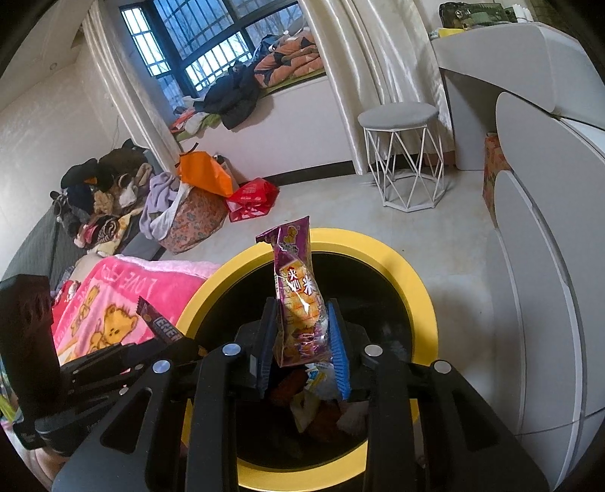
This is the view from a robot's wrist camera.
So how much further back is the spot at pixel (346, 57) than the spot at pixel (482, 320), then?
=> Approximately 24.4 cm
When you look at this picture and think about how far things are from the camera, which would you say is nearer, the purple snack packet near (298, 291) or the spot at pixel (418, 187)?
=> The purple snack packet near (298, 291)
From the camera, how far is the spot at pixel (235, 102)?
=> Approximately 117.1 cm
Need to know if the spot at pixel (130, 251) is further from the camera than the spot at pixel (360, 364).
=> Yes
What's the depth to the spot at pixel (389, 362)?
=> Approximately 6.8 cm
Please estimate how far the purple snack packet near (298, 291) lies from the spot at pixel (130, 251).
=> Approximately 182.2 cm
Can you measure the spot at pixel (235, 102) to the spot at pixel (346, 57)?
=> Approximately 72.7 cm
